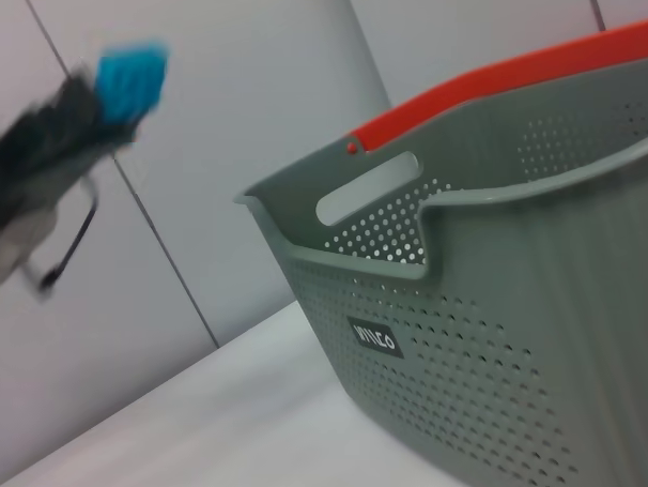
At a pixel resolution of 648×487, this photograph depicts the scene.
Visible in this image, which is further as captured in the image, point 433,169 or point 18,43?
point 18,43

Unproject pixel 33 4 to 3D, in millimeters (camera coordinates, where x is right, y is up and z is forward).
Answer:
(-307, 253, 695)

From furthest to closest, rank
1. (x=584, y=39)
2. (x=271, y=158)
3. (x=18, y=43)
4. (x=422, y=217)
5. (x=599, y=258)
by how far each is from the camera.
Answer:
(x=271, y=158)
(x=18, y=43)
(x=584, y=39)
(x=422, y=217)
(x=599, y=258)

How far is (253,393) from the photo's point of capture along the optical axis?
2.087 ft

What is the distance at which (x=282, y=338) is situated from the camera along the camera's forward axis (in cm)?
73.4

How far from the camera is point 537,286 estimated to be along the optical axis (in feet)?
0.78

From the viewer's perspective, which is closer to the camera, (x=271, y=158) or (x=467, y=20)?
(x=467, y=20)

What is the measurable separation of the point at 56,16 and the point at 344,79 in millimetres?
348

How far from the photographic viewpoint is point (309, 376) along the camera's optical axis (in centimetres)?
61.7

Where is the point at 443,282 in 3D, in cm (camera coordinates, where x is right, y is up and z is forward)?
(5.2, -1.7, 28.3)

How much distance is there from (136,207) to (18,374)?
0.22 metres

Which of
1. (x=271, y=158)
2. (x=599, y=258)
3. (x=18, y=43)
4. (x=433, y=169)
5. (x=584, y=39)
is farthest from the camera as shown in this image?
(x=271, y=158)

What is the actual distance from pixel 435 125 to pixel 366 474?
1.001ft

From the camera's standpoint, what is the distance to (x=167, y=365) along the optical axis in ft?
2.61

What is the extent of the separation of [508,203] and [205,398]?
521 millimetres

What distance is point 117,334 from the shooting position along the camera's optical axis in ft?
2.51

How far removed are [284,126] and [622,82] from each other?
451 mm

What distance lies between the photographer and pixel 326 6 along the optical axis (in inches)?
32.58

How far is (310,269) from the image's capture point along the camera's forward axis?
1.353ft

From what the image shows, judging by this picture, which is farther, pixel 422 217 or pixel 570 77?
pixel 570 77

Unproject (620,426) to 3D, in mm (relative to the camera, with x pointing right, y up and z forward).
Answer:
(113, -70, 249)

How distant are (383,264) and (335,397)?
0.878 feet

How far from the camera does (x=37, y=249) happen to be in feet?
2.35
